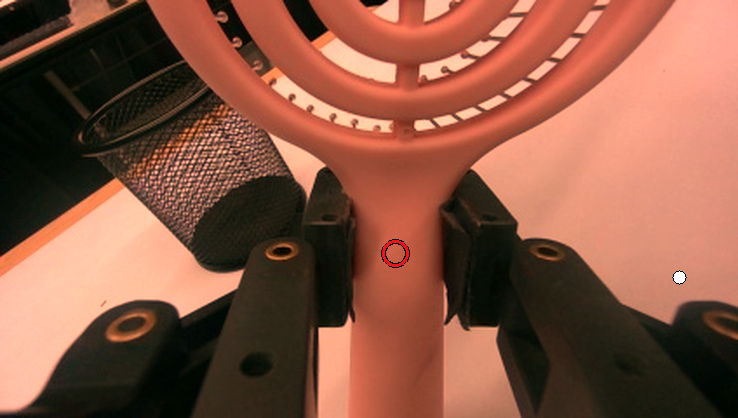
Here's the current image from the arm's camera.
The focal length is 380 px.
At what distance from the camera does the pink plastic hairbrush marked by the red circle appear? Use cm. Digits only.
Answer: 9.3
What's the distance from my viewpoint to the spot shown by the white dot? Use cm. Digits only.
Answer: 14.3
